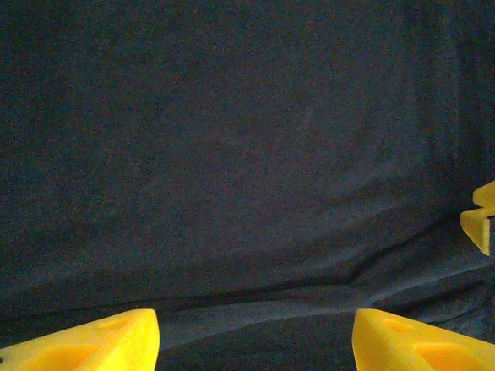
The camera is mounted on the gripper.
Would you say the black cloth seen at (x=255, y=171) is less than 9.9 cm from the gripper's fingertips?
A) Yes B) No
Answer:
B
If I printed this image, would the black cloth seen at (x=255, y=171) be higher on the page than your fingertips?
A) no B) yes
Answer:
B
